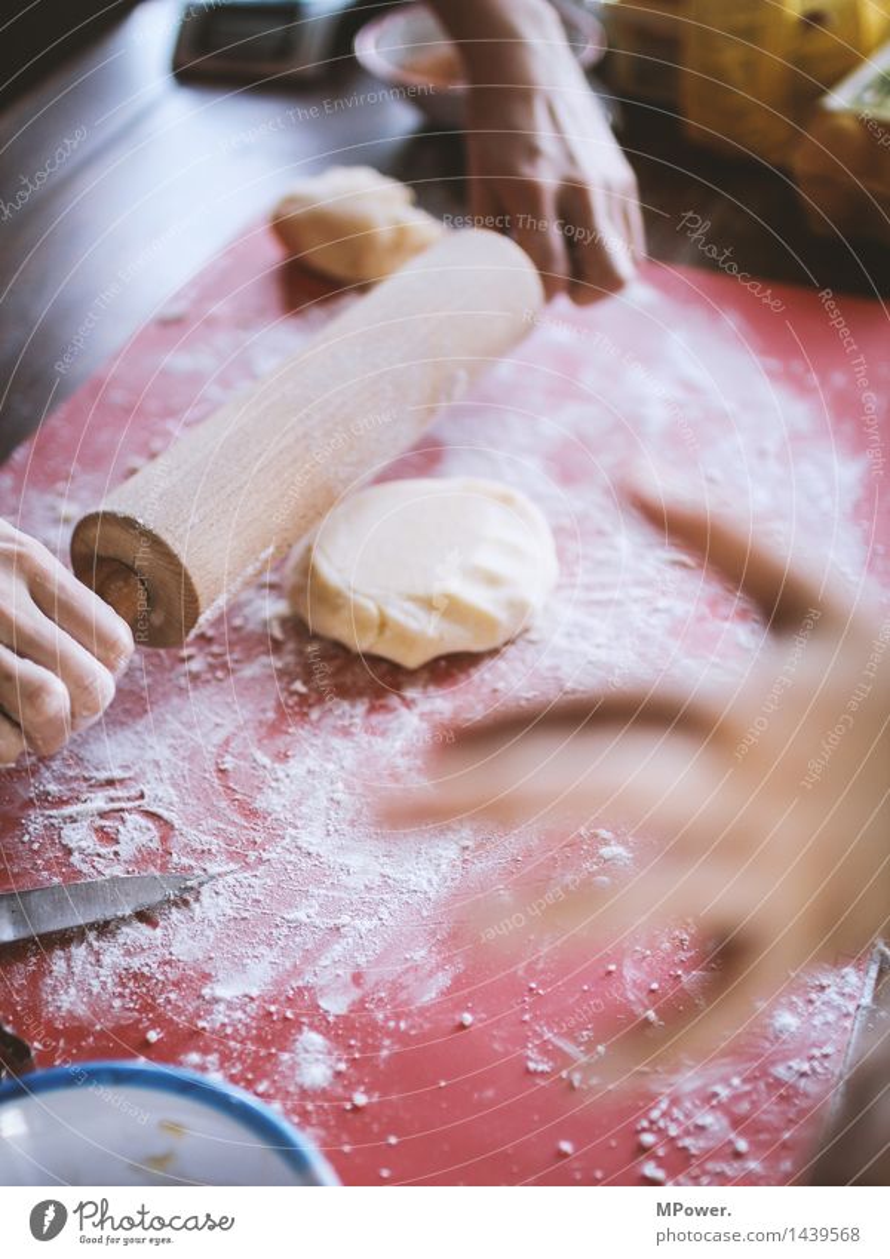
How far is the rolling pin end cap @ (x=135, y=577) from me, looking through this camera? 72.1 cm, roughly.
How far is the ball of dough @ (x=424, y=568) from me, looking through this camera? 76.9 cm, roughly.
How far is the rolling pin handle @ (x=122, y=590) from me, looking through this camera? 72.1 cm, roughly.
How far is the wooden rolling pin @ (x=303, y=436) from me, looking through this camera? 76.4 cm, roughly.
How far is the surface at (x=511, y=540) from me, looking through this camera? 78.7 cm, roughly.
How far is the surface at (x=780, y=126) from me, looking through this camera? 102.7 cm, roughly.
